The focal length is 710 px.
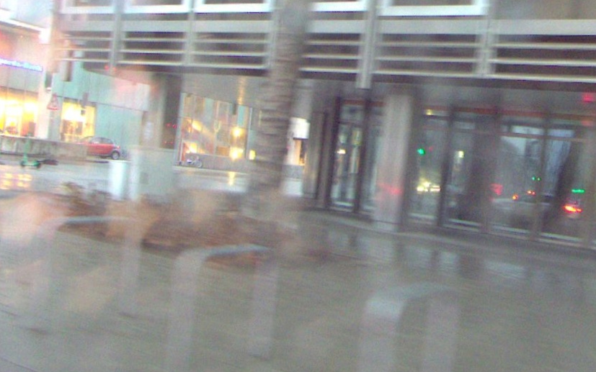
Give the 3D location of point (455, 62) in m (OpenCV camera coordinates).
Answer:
(2.95, -2.22, 12.99)

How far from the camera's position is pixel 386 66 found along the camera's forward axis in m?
15.2

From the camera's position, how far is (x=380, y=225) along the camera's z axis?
51.3ft

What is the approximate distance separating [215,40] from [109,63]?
343 cm

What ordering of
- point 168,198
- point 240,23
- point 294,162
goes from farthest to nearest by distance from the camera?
point 240,23
point 168,198
point 294,162

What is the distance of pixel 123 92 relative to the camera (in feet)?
234

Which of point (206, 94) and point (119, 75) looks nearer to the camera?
point (119, 75)

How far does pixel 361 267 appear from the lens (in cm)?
1044

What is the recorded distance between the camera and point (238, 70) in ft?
53.2

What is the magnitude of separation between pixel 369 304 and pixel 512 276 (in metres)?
3.82

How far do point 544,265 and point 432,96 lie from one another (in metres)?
5.19

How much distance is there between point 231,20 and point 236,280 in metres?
10.5

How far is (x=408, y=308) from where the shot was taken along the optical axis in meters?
7.92

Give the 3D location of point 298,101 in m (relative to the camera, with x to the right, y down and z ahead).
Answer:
(0.02, -1.20, 10.48)

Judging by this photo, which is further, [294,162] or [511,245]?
[511,245]

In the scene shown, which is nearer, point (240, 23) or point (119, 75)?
point (240, 23)

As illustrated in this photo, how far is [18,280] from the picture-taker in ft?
24.5

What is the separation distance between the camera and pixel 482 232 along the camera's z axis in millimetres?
16866

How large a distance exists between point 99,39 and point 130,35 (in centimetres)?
85

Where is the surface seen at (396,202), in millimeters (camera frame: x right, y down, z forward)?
(2160, 346, 15382)

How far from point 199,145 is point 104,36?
58681 mm

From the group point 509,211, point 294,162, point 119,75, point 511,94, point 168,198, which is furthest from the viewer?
point 509,211

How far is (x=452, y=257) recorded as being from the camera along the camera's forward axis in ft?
39.9
